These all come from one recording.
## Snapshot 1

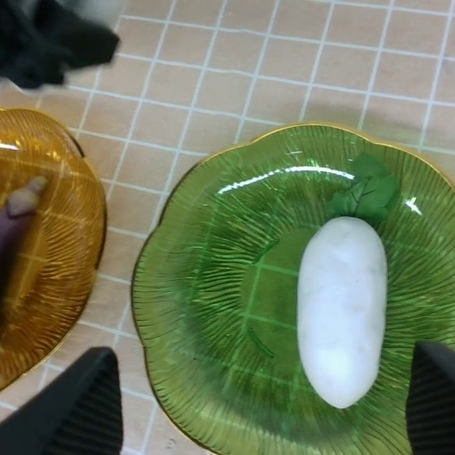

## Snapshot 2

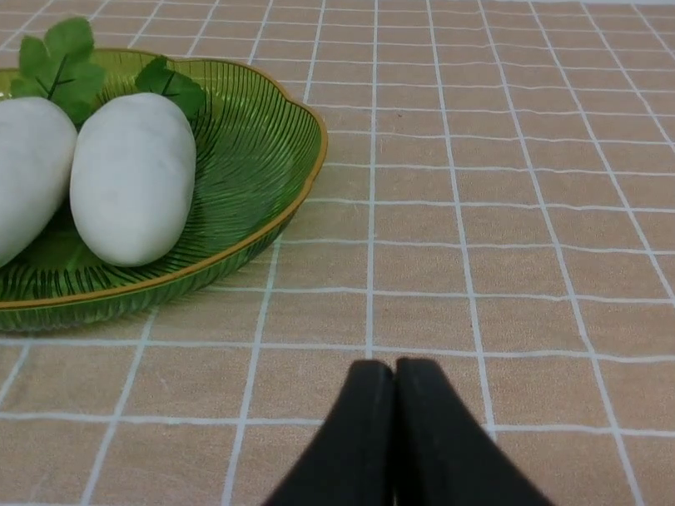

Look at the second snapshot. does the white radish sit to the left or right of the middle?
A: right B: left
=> B: left
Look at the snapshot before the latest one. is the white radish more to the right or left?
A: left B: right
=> B: right
